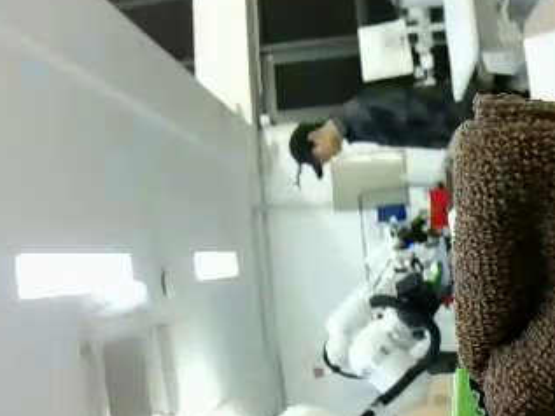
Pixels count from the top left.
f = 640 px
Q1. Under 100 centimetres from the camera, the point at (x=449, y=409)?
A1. No.

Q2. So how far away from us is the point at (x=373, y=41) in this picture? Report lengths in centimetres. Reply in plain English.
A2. From the viewpoint of this photo, the point at (x=373, y=41) is 518.3 centimetres away.

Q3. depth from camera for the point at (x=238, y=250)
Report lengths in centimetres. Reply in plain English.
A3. Along the camera's viewing axis, the point at (x=238, y=250) is 548.5 centimetres out.

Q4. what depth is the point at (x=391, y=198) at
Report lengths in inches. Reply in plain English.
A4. The depth of the point at (x=391, y=198) is 240.8 inches.

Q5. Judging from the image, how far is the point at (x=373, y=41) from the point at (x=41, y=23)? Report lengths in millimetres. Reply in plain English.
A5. The actual distance between the point at (x=373, y=41) and the point at (x=41, y=23) is close to 3120 millimetres.

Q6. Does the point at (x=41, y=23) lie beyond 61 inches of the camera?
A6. Yes.

